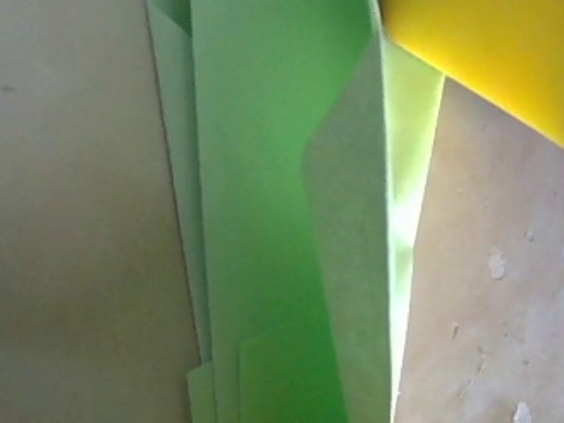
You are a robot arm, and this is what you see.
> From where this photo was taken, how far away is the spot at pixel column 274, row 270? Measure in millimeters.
Approximately 86 millimeters.
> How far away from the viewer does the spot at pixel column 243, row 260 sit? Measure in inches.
3.3 inches, roughly.
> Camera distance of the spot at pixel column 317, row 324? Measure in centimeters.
Looks like 9.0 centimeters.
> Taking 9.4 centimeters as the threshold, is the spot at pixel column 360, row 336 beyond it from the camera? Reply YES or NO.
NO.
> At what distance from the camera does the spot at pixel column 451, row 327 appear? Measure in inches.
I'd estimate 4.9 inches.
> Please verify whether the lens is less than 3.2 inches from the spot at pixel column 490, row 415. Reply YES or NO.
NO.
